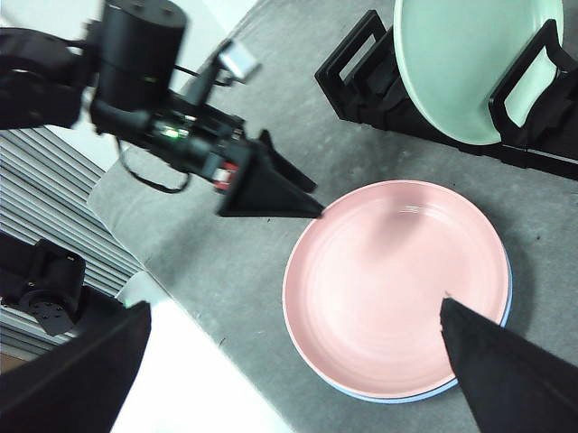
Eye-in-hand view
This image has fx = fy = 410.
### Tell me: right or left, which direction moves the gripper toward the pale green plate at column 456, row 45?
Right

### Which side should the gripper move toward to decrease its distance from the pink plate at column 398, row 245?
Right

### Does the pale green plate at column 456, row 45 need to move down or up in the image so that it reaches the pink plate at column 398, row 245?
Down

### Would moving the gripper ahead by 12 centimeters carry its fingertips past the pink plate at column 398, row 245? (yes/no)
No

